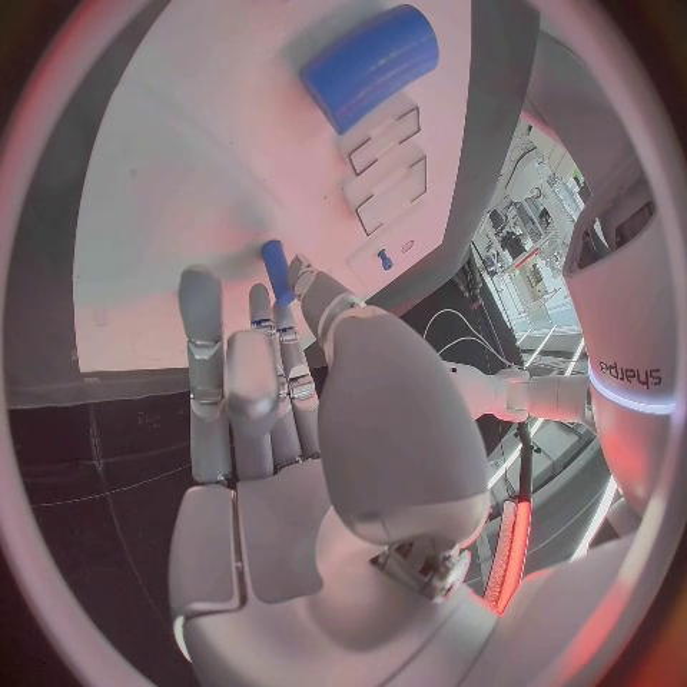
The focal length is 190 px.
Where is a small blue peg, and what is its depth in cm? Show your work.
Pixel: (276, 271)
Edges: (268, 241), (288, 305)
Size in pixels = sqrt((288 - 268)**2 + (305 - 241)**2) = 67 px
True size ~ 4.6 cm
Depth = focal length * true size / size in pixels = 190 * 4.6 / 67 = 13.0 cm
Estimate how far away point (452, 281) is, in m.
0.692
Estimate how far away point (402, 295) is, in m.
0.480
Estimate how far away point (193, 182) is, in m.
0.076
